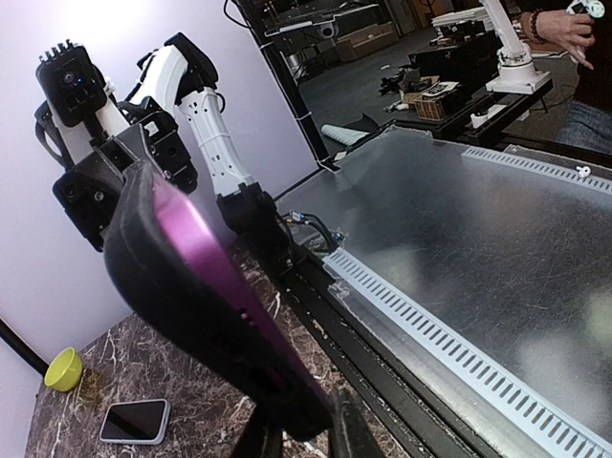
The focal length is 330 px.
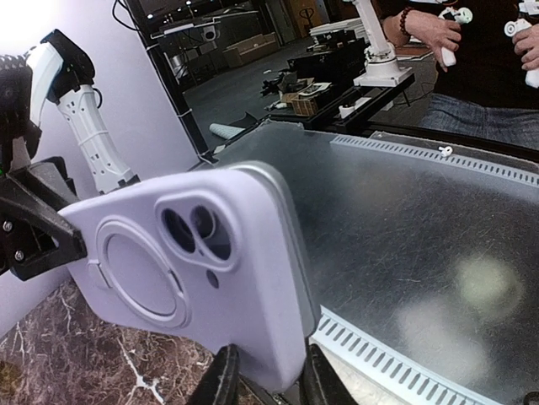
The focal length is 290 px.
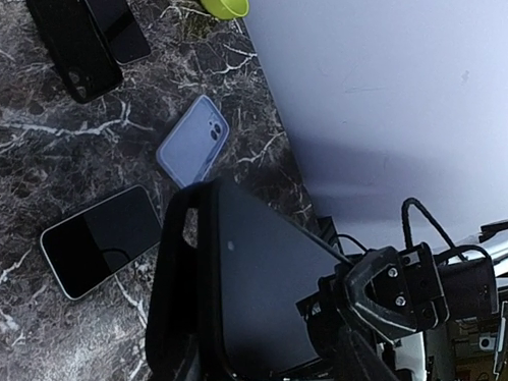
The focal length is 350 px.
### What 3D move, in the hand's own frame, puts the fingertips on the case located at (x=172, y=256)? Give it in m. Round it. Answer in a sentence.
The move is 0.03 m to the left, 0.02 m up and 0.02 m forward.

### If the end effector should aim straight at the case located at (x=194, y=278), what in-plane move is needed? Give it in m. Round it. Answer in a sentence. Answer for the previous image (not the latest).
Adjust 0.03 m to the left and 0.03 m up.

